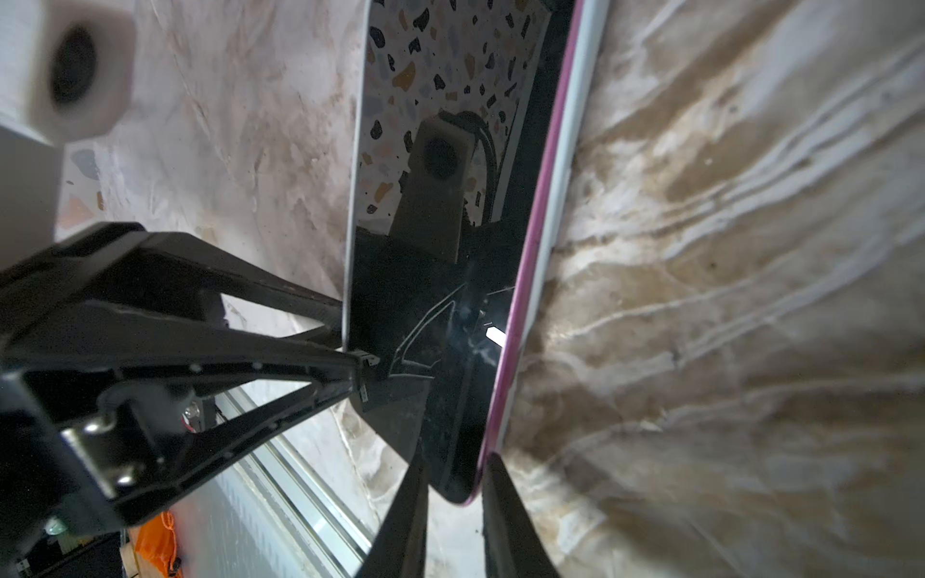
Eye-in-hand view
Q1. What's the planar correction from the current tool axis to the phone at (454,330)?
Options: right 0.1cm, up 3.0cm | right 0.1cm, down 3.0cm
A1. right 0.1cm, up 3.0cm

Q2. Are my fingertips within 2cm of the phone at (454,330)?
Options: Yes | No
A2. No

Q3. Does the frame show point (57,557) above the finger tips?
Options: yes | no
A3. no

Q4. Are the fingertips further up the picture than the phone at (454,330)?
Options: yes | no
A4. no

